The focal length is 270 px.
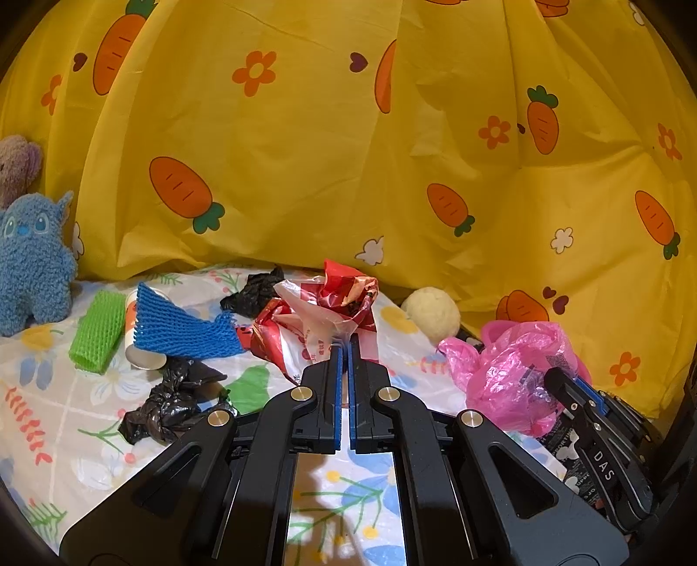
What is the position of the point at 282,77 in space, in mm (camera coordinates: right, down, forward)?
(-93, -298, 304)

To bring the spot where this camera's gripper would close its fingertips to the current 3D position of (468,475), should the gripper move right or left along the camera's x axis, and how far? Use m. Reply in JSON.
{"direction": "right", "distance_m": 0.033}

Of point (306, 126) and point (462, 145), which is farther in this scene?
point (462, 145)

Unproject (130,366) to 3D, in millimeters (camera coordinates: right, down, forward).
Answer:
(-256, 107, 227)

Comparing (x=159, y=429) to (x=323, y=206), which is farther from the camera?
(x=323, y=206)

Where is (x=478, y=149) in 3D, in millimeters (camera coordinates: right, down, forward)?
(308, -294, 505)

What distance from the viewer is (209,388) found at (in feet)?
0.83

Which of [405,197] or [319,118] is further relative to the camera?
[405,197]

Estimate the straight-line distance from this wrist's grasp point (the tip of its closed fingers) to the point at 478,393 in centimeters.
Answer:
10.2

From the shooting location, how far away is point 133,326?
220mm

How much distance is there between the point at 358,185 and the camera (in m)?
0.39

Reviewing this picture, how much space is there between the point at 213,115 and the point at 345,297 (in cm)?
39.5

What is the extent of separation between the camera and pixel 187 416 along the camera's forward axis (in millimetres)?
183

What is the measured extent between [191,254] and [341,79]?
0.39 metres

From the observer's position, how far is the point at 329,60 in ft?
0.92

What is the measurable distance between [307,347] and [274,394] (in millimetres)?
180

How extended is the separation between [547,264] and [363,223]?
46.0 cm

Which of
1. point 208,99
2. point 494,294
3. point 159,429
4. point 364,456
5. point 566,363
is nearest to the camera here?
point 566,363

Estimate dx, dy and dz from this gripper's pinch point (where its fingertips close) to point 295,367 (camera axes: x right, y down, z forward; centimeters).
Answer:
(-2.6, 1.3, 0.5)

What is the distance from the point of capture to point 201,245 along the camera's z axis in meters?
0.43

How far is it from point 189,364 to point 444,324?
469 millimetres

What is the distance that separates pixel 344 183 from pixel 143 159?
1.074 feet

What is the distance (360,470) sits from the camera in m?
0.21

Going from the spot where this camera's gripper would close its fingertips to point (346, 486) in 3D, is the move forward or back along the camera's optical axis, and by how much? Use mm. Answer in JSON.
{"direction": "forward", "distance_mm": 61}

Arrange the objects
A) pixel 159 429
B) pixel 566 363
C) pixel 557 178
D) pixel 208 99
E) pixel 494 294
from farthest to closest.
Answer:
pixel 494 294 → pixel 557 178 → pixel 208 99 → pixel 159 429 → pixel 566 363

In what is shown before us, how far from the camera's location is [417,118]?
469 millimetres

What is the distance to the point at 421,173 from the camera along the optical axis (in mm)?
534
